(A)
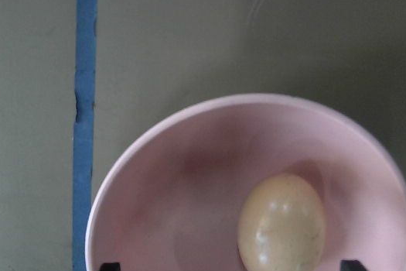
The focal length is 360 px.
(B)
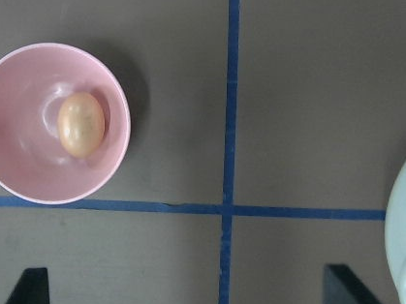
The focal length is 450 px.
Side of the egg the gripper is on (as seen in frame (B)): right
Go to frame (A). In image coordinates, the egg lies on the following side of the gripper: right.
